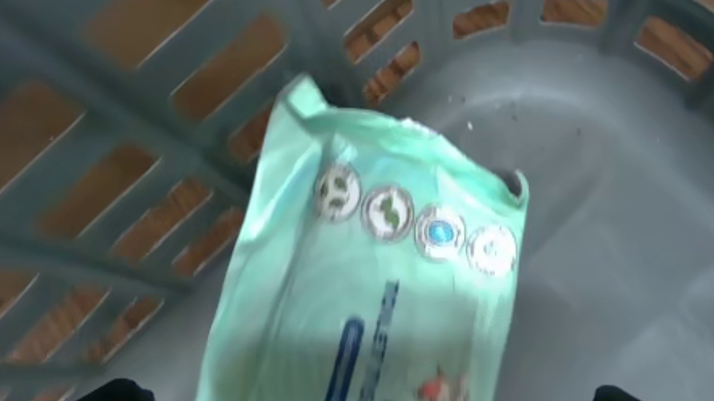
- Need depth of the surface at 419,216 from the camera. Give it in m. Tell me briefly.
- About 0.135 metres.
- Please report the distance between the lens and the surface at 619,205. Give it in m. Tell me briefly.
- 0.157 metres or so.
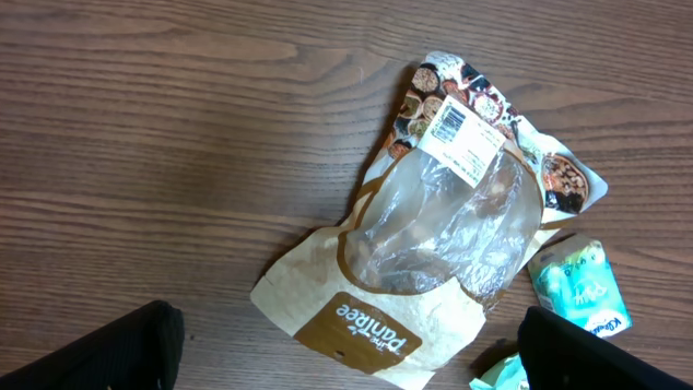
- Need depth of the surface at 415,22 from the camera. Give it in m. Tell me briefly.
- About 0.259 metres.
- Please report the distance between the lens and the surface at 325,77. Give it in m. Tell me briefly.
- 0.256 metres or so.
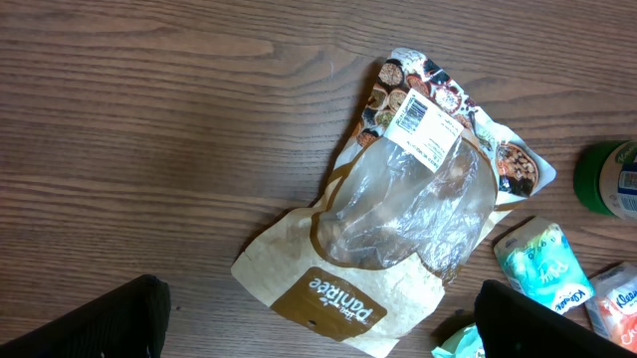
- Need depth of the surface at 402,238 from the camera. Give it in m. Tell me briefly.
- About 0.222 metres.
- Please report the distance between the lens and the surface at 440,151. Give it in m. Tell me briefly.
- 0.225 metres or so.
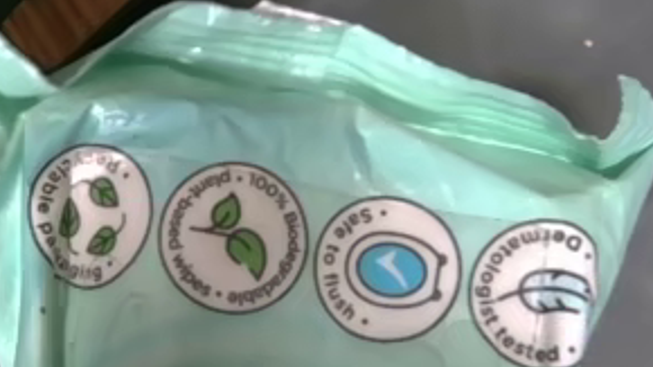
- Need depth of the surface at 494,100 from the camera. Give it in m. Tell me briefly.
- About 0.082 metres.
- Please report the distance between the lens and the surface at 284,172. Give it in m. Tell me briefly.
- 0.072 metres or so.
